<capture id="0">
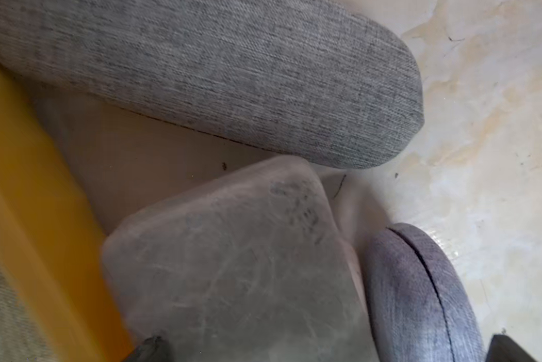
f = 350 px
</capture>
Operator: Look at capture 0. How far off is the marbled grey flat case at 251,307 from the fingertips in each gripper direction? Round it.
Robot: 2 cm left, 1 cm up, 1 cm forward.
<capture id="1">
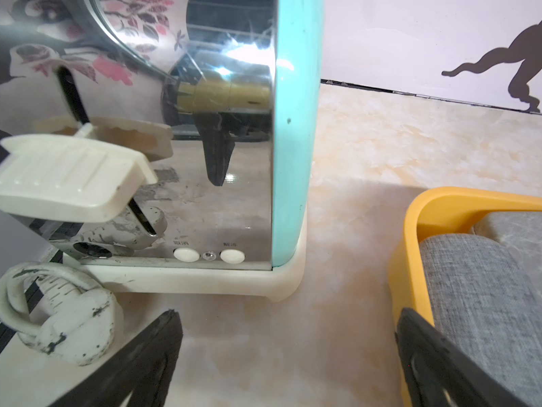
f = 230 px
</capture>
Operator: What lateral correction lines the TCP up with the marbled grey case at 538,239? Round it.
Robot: 17 cm right.
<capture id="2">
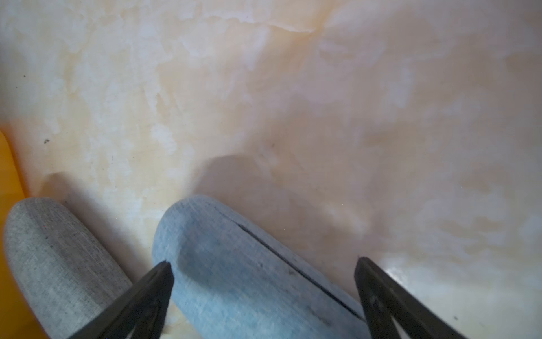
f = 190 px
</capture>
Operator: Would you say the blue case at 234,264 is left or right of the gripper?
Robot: Left.
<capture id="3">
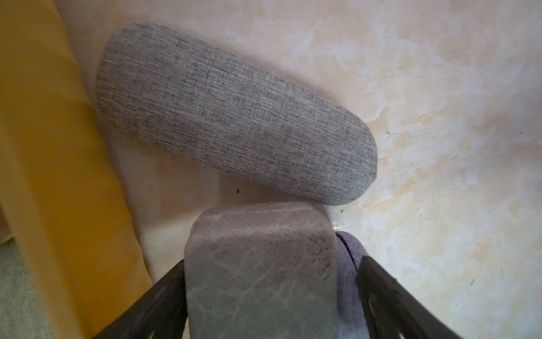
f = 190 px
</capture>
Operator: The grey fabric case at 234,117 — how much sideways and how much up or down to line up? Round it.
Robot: 2 cm left, 6 cm up.
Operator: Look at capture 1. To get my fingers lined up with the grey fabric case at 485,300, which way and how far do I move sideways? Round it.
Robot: 10 cm right.
